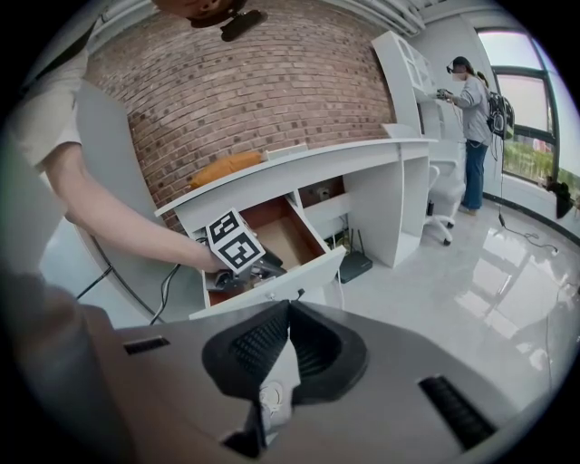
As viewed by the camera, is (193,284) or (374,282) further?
(374,282)

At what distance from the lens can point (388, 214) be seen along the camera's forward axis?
658 mm

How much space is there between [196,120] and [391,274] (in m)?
1.509

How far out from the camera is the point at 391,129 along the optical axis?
73.5cm

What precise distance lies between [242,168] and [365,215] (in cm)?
78.1

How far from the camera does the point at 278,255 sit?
1.384 feet

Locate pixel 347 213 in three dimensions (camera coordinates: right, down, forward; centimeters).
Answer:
(42.6, -15.4, 99.0)

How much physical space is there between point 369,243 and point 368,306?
441 mm

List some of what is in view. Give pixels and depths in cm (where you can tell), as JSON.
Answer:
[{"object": "room floor", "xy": [472, 264]}, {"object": "table", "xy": [300, 155], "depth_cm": 27.9}]

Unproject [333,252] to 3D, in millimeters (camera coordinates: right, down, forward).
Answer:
(71, 31, 222)

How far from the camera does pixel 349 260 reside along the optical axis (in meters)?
0.890

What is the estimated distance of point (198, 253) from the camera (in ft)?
0.682

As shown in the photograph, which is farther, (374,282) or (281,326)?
(374,282)

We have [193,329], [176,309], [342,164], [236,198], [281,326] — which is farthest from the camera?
[176,309]

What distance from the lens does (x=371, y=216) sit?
0.785 m

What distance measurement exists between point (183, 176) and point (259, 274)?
0.798 metres

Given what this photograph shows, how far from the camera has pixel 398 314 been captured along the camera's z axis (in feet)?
1.872

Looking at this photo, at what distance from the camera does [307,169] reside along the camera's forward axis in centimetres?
36.0
